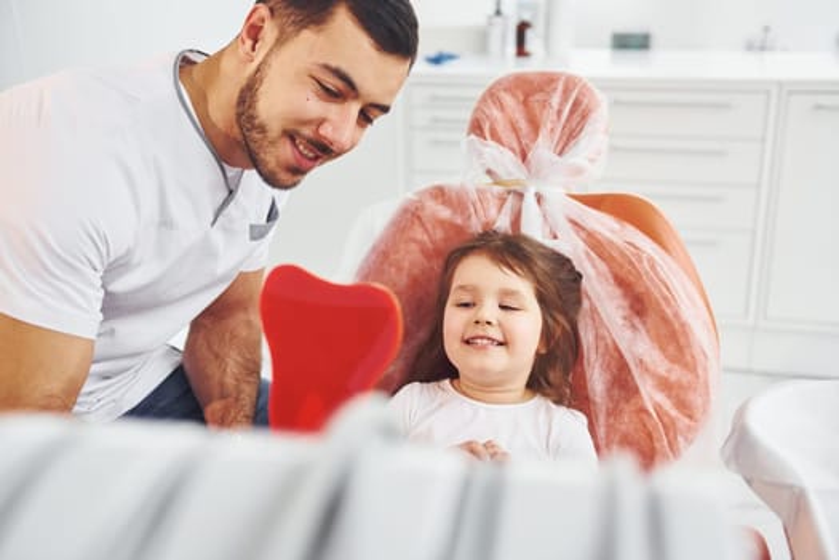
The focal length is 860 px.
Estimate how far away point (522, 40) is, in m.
2.66
